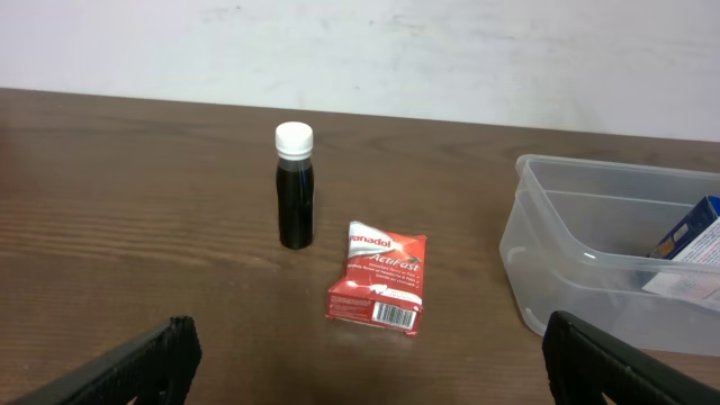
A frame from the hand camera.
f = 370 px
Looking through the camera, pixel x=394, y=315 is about 11 in away.
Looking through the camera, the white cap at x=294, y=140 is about 11 in away.
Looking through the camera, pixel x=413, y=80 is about 22 in away.
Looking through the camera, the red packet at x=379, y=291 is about 11 in away.
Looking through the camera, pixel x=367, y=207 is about 16 in away.
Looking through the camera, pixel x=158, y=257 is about 12 in away.
